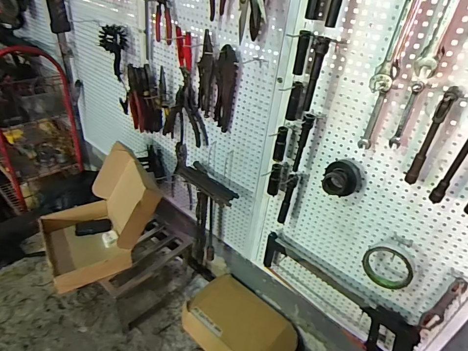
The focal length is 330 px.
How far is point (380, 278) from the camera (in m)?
0.608
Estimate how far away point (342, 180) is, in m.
0.616
